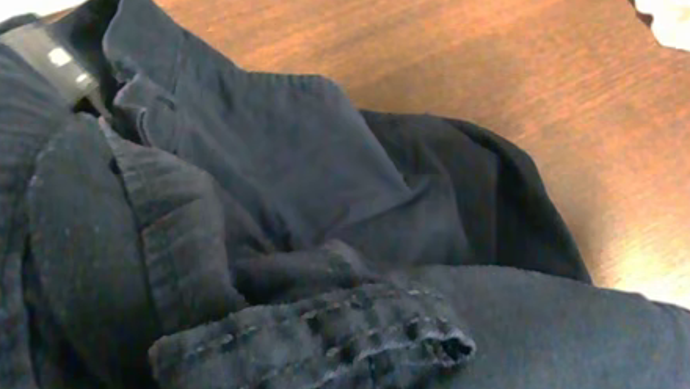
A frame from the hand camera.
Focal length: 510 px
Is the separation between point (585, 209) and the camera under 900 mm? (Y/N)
Y
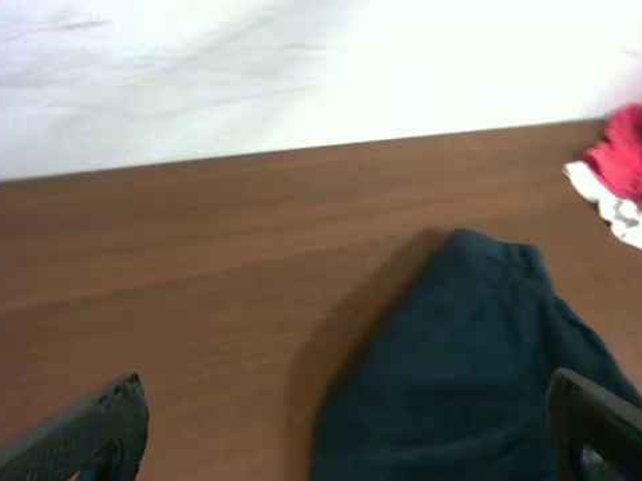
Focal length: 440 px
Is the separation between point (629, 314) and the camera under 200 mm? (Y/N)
N
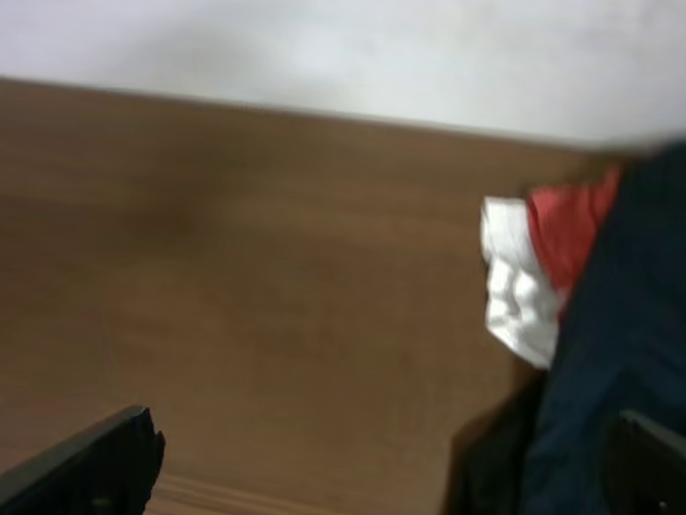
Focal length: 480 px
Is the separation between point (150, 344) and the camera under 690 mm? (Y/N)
Y
